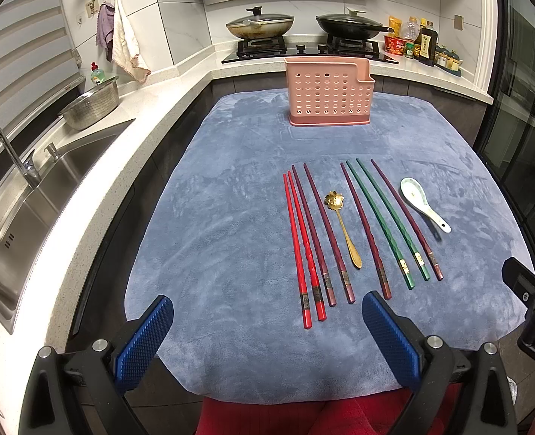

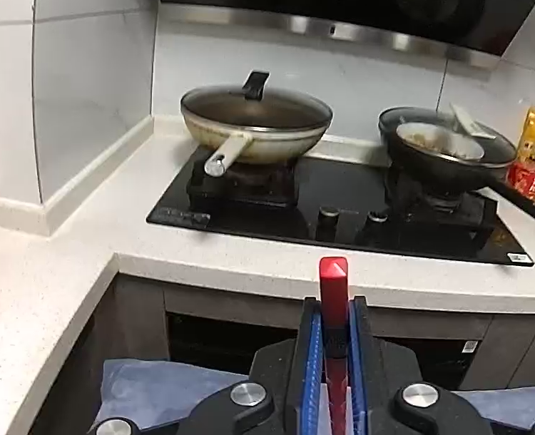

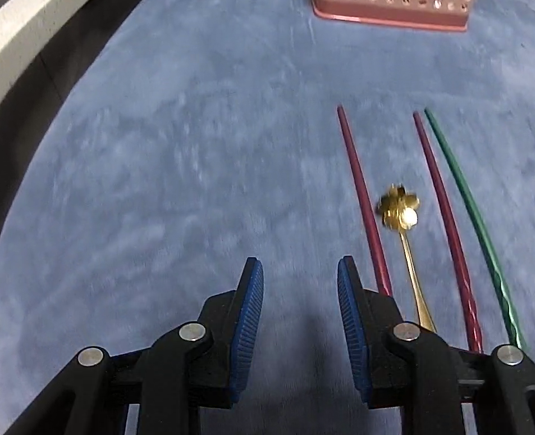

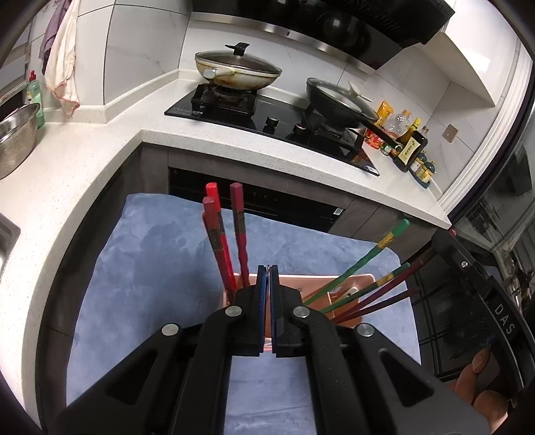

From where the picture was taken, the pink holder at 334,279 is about 0.224 metres away.
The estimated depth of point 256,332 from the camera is 0.072 metres.
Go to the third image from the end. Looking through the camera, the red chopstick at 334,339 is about 0.119 metres away.
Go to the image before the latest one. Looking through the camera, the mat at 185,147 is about 0.242 metres away.
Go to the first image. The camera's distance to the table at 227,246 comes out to 0.302 metres.
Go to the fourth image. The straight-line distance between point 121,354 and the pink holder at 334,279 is 0.316 metres.
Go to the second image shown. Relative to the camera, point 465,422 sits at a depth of 0.068 metres.
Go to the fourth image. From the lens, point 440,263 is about 0.810 metres away.
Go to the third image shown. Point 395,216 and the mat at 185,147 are 0.152 metres apart.
